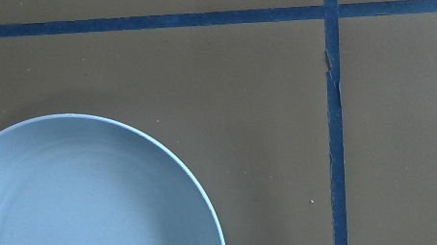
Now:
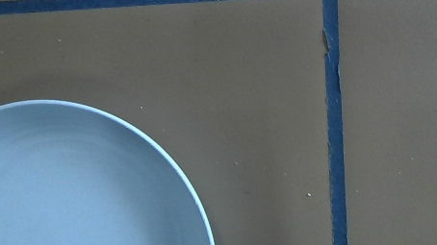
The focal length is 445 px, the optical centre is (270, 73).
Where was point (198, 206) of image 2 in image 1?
[211, 211]
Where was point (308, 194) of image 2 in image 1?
[311, 201]
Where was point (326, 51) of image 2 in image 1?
[328, 70]
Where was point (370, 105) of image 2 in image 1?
[368, 119]
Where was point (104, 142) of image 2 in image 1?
[123, 153]
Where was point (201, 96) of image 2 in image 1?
[213, 111]
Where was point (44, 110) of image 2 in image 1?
[70, 124]
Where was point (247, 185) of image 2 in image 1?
[255, 193]
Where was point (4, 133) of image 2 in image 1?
[31, 144]
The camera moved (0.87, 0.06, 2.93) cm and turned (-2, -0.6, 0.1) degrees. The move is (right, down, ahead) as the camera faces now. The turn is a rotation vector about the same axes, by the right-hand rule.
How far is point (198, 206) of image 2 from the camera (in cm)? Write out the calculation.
Match in image 1: (211, 211)
Lens distortion: small
With the camera's turn undone = (211, 211) rotated by (2, 0.6, -0.1) degrees = (217, 194)
Parallax in x = 217 - 198 = 19 px
Pixels from centre = 217 - 270 = -53 px
Depth = (focal length * move right - pixels from centre * move ahead) / parallax = (445 * 0.87 - (-53) * 2.93) / 19 = (387.15 - (-155.29)) / 19 = 542.44 / 19 = 28.5 cm
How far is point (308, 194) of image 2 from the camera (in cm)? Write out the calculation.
Match in image 1: (311, 201)
Lens distortion: small
With the camera's turn undone = (311, 201) rotated by (2, 0.6, -0.1) degrees = (316, 184)
Parallax in y = 184 - 194 = -10 px
Pixels from centre = 184 - 73 = 111 px
Depth = (focal length * move down - pixels from centre * move ahead) / parallax = (445 * 0.06 - 111 * 2.93) / (-10) = (26.7 - 325.23) / (-10) = -298.53 / (-10) = 29.9 cm
